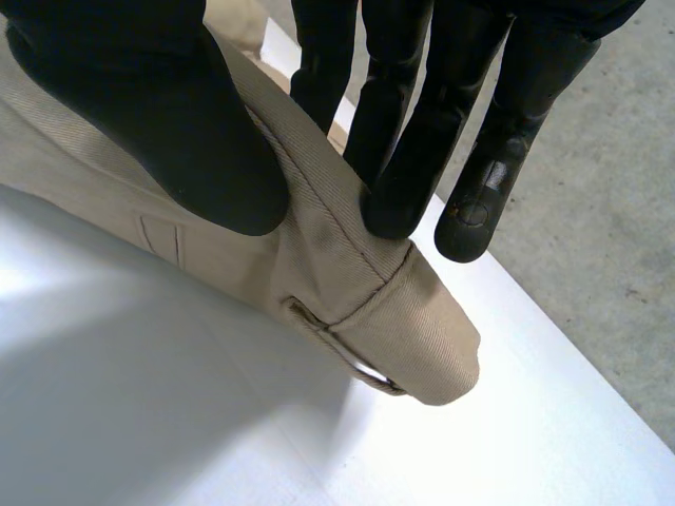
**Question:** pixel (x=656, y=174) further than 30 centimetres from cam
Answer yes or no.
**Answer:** Yes

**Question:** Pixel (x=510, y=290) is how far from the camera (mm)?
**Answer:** Close to 603 millimetres.

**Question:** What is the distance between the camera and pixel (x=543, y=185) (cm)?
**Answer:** The camera is 59.8 centimetres from pixel (x=543, y=185).

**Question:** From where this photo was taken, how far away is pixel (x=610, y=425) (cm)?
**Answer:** I'd say 52.5 centimetres.

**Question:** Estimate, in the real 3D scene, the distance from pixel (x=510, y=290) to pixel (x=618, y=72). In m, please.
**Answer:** 0.319 metres or so.

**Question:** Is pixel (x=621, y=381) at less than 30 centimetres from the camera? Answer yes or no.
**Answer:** No

